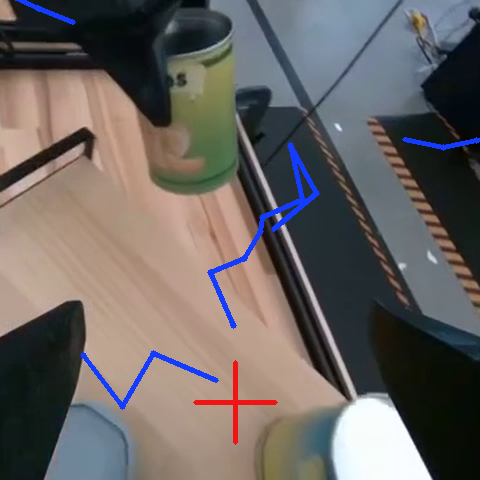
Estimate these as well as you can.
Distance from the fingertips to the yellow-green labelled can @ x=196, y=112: 17.4cm.
